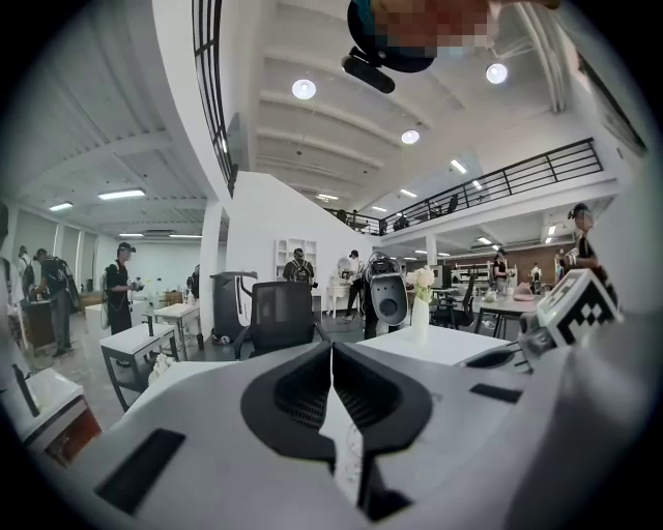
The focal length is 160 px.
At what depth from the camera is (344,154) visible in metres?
6.020

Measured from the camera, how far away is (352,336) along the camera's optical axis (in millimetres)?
2750

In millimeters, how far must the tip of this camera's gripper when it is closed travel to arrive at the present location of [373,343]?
632

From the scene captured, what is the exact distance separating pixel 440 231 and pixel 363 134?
4754mm

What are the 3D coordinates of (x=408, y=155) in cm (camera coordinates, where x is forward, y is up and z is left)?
(569.0, 484.6, -345.2)

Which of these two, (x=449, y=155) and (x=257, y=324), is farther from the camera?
(x=449, y=155)

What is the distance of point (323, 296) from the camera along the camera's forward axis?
4.181 m

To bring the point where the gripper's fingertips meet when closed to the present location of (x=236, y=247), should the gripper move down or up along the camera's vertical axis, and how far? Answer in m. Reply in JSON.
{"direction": "up", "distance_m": 0.466}

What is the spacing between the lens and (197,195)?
256.2cm

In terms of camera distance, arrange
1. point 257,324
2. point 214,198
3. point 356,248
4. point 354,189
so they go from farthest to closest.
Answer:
point 354,189
point 356,248
point 214,198
point 257,324

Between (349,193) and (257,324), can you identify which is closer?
(257,324)

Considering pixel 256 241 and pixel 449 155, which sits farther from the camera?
pixel 449 155

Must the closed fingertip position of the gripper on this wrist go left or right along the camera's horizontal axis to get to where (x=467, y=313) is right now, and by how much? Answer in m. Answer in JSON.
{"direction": "right", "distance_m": 1.924}

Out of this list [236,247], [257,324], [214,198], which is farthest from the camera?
[236,247]

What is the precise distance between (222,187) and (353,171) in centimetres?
672.0

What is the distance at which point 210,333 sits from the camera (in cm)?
231.6

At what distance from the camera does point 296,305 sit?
4.083ft

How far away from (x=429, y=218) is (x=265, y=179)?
5550mm

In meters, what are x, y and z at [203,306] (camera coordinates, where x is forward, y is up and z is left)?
(2.311, -0.758, 2.281)

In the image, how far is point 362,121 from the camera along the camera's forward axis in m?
4.460

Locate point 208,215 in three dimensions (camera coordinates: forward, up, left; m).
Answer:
(2.441, 0.926, 2.292)

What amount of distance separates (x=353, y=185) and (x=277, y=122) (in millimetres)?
5440

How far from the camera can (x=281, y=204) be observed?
388.8 centimetres

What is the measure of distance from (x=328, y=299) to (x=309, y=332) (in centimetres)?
307.0

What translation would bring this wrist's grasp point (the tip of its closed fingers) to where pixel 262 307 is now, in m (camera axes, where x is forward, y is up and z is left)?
(1.057, -0.291, 0.550)

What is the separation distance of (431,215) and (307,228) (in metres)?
4.463

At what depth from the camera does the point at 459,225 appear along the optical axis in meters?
3.903
